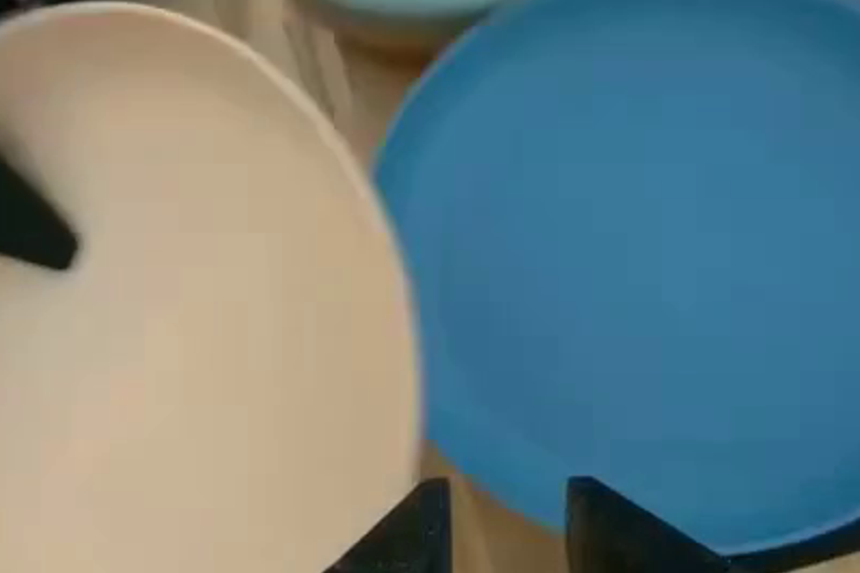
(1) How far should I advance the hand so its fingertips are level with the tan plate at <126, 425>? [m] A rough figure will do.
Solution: The tan plate at <126, 425> lies ahead of the gripper tips, along the gripper axis, by 0.09 meters.
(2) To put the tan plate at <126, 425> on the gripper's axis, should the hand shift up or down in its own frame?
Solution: In the end effector's frame, the vertical direction toward the tan plate at <126, 425> is down.
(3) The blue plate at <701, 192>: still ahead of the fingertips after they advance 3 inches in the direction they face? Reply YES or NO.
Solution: YES
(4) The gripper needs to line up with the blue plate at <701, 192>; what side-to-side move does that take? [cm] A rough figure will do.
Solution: Lining my fingers up with the blue plate at <701, 192> takes a sideways move of 7 centimeters to the right.
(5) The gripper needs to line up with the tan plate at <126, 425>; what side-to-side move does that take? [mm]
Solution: Centering the tool tip on the tan plate at <126, 425> calls for a sideways translation of 105 millimeters to the left.
